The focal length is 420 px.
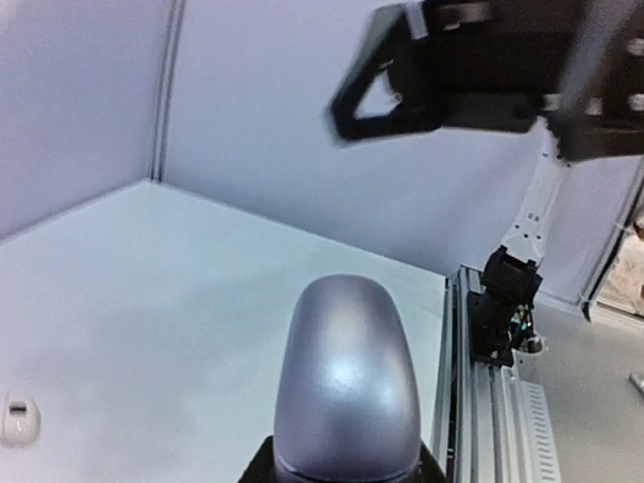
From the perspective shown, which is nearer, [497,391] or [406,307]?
[497,391]

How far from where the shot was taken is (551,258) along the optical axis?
2.531ft

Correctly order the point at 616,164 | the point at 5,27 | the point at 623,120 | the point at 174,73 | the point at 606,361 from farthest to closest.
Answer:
the point at 174,73
the point at 616,164
the point at 606,361
the point at 5,27
the point at 623,120

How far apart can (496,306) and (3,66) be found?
2.732 feet

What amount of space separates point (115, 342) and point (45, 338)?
0.09m

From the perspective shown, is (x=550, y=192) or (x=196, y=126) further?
(x=196, y=126)

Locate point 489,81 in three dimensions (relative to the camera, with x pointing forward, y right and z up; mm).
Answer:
(172, 77, 74)

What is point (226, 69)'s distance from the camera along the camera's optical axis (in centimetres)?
81.9

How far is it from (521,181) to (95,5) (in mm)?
854

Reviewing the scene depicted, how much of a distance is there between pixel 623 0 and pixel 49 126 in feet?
2.52

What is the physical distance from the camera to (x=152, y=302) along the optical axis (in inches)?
20.80

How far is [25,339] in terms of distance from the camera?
1.304 ft

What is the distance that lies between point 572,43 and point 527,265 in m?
0.47

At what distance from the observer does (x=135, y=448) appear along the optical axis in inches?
12.92

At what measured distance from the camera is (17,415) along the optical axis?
289 millimetres

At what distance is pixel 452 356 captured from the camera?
0.56m

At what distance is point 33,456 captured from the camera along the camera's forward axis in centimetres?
28.0

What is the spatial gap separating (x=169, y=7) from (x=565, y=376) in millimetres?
1041

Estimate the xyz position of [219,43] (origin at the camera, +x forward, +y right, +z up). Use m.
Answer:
(0.803, -0.222, 0.420)

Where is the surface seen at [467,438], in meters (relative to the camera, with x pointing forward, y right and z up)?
(0.421, 0.165, -0.226)

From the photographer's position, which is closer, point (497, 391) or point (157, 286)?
point (497, 391)

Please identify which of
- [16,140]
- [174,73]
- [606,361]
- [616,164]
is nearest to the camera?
[16,140]

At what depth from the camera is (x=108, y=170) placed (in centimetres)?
79.2
